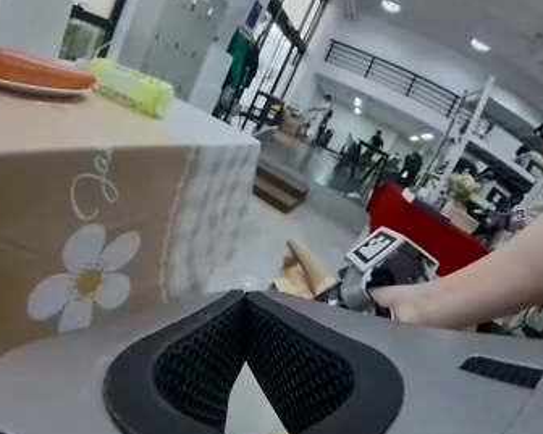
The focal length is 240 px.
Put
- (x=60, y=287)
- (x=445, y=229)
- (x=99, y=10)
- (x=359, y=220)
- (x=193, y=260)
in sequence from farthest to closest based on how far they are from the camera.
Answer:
(x=359, y=220) > (x=99, y=10) > (x=445, y=229) > (x=193, y=260) > (x=60, y=287)

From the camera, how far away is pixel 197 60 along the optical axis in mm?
2412

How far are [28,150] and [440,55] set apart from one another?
6540 millimetres

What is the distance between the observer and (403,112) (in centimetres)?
477.3

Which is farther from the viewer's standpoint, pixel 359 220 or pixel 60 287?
pixel 359 220

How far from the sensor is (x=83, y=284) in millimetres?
255

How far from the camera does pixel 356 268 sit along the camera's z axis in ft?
0.99

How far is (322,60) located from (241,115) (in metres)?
2.59

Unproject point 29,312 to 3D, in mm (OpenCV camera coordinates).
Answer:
(-254, 117, 190)

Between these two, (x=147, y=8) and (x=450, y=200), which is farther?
(x=147, y=8)

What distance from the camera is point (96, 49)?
181.1 cm

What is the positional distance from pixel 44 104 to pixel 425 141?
6.03m

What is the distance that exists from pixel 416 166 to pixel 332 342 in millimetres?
5111

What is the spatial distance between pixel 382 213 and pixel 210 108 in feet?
8.93

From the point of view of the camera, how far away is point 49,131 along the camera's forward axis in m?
0.17

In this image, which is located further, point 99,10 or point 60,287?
point 99,10

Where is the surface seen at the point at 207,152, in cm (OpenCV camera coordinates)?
(-10.6, -10.8, 39.0)

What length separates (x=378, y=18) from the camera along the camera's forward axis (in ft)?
14.06

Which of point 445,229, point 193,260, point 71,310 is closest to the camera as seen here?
point 71,310

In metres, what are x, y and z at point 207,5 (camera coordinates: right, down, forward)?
(-0.653, -2.312, 2.014)

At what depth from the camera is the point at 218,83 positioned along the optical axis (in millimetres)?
2989

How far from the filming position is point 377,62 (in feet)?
15.22

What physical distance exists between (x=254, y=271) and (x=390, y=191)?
3.503 feet
